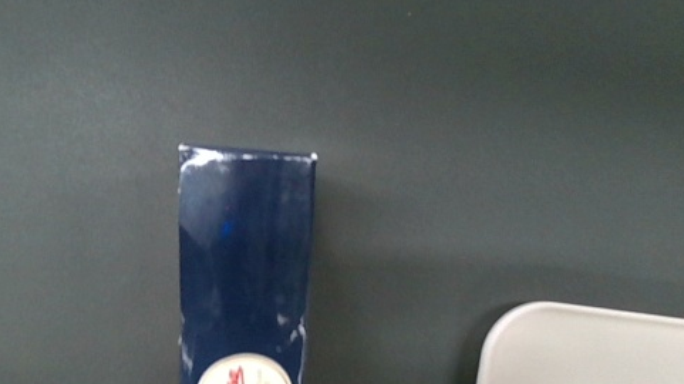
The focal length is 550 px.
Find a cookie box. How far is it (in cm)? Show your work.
Pixel: (246, 359)
Edges: (180, 351), (303, 353)
Apparent size = sqrt((303 - 180)^2 + (353 - 351)^2) = 123 px
True size ≈ 4.0 cm
Depth = focal length * true size / apparent size = 550 * 4.0 / 123 = 17.9 cm
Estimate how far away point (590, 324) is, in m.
0.30
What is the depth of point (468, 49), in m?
0.29
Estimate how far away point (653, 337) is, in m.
0.30
